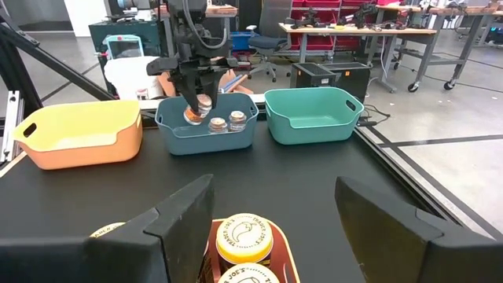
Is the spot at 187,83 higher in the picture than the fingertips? yes
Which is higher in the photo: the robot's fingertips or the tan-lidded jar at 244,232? the robot's fingertips
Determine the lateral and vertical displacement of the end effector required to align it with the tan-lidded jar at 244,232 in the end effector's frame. left 1.8 cm / down 9.6 cm
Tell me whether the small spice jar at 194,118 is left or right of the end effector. left
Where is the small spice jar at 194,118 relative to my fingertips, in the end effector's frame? left 12.9 cm / down 8.0 cm / forward 40.6 cm
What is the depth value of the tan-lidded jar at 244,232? 22.2 cm
